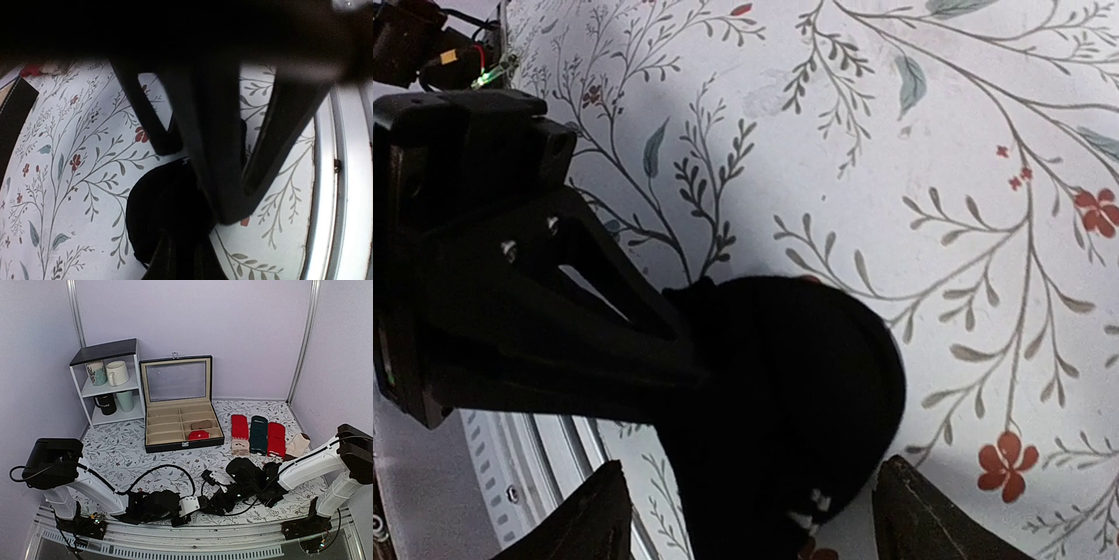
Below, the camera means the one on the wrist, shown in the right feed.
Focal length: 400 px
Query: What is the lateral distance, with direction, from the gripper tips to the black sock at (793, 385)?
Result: Right 0.4 in.
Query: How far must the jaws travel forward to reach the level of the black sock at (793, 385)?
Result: 0.8 in.
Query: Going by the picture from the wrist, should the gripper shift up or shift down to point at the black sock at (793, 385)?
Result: Up.
